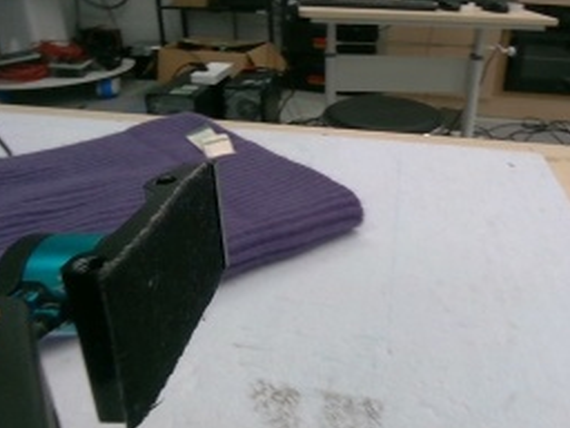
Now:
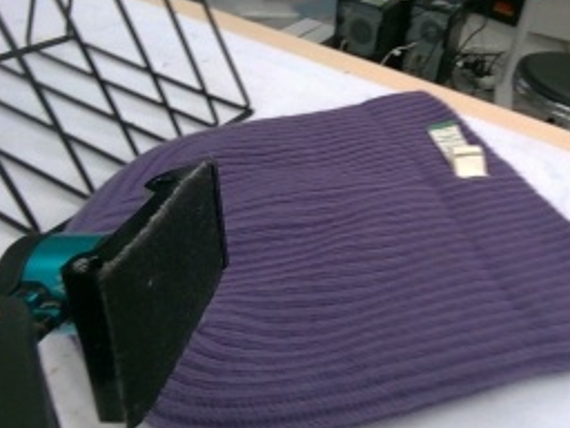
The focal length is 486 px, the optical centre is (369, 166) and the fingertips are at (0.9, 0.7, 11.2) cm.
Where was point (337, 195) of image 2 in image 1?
[92, 187]
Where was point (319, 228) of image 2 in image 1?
[73, 210]
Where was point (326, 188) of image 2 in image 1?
[82, 185]
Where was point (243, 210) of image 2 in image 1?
out of view
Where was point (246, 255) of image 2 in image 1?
out of view
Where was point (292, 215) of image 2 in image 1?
[45, 205]
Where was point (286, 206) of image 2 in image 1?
[38, 201]
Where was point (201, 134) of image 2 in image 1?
out of view
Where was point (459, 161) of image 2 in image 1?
[208, 147]
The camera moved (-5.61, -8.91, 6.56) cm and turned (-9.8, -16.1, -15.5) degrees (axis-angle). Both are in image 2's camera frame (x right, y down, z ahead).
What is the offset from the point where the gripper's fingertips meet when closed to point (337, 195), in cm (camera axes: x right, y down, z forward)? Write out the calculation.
Match in image 1: (92, 187)
Lens distortion: small
With the camera's turn undone = (92, 187) rotated by (9.8, 16.1, 15.5) degrees = (262, 55)
Shift in y = 55 − 195 = -140 px
Pixels from centre = 55 − 166 = -111 px
Depth = (focal length × move down − pixels from centre × move ahead) / shift = (486 × (-8.91) − (-111) × 6.56) / (-140) = (-4330.26 − (-728.16)) / (-140) = -3602.1 / (-140) = 25.7 cm
Right of the camera = (x − centre x) × depth / focal length = (337 − 369) × 25.7 / 486 = -1.7 cm
Down from the camera = (y − centre y) × depth / focal length = (195 − 166) × 25.7 / 486 = 1.5 cm
From the fingertips = (right, down, depth) − fingertips = (-1.7, 1.5, 25.7) − (0.9, 0.7, 11.2) = (-2.6, 0.8, 14.5) cm
Between the fingers? no
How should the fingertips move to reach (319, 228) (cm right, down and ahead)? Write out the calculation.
Match in image 1: (73, 210)
Lens distortion: small
With the camera's turn undone = (73, 210) rotated by (9.8, 16.1, 15.5) degrees = (243, 72)
Shift in y = 72 − 228 = -156 px
Pixels from centre = 72 − 166 = -94 px
Depth = (focal length × move down − pixels from centre × move ahead) / shift = (486 × (-8.91) − (-94) × 6.56) / (-156) = (-4330.26 − (-616.64)) / (-156) = -3713.62 / (-156) = 23.8 cm
Right of the camera = (x − centre x) × depth / focal length = (319 − 369) × 23.8 / 486 = -2.4 cm
Down from the camera = (y − centre y) × depth / focal length = (228 − 166) × 23.8 / 486 = 3.0 cm
From the fingertips = (right, down, depth) − fingertips = (-2.4, 3.0, 23.8) − (0.9, 0.7, 11.2) = (-3.3, 2.3, 12.6) cm
Between the fingers? no
